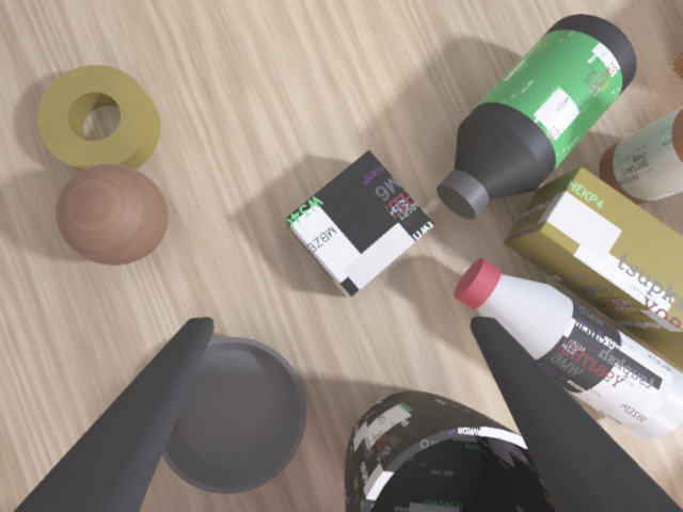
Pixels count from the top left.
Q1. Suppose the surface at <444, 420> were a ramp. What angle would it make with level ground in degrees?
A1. 90

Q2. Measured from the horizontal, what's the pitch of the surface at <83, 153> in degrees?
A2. 0

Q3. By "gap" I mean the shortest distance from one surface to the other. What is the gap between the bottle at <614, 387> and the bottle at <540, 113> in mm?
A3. 25

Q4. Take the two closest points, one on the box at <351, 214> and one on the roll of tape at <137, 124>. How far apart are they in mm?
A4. 103

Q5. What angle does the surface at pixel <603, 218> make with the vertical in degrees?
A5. 90

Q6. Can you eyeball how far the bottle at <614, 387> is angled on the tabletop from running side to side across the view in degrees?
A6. 34

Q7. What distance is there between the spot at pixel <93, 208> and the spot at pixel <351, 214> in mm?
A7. 141

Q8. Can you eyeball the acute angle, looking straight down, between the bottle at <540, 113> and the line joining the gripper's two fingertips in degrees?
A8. 47

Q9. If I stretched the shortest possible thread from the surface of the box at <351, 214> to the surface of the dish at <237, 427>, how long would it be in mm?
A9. 54

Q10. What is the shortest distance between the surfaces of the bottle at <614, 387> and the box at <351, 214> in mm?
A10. 36

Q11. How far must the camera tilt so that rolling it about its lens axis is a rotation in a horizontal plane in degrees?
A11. 7

